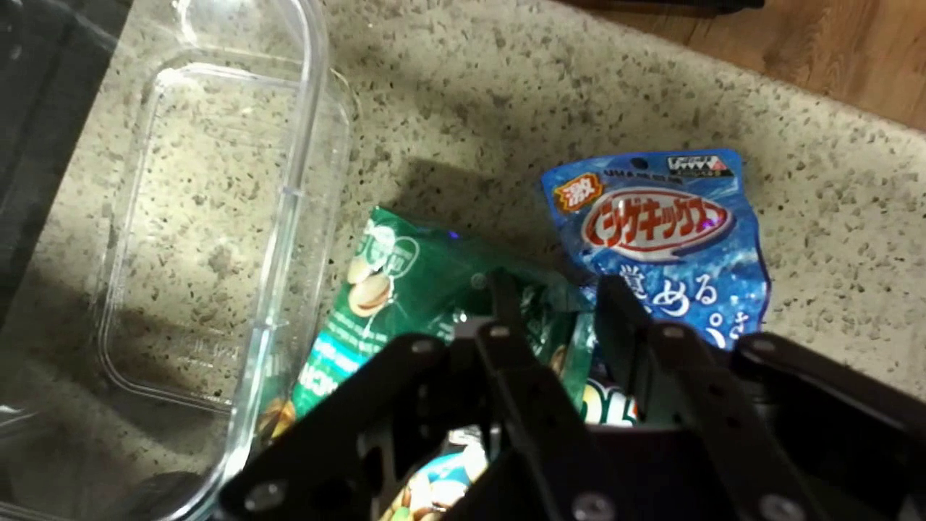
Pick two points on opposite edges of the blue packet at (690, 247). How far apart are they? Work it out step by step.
Actual size ≈ 6.7 cm
Edge pixels: (585, 269), (758, 234)
Size in the image = sqrt((758 - 585)^2 + (269 - 234)^2) = 177 px
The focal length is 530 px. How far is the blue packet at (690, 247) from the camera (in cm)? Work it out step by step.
Distance from the camera = focal length * actual size / size in the image = 530 * 6.7 / 177 = 20.1 cm
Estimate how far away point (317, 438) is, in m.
0.09
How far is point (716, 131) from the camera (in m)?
0.23
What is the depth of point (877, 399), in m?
0.10
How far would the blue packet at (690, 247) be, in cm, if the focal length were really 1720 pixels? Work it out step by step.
Distance from the camera = focal length * actual size / size in the image = 1720 * 6.7 / 177 = 65.1 cm
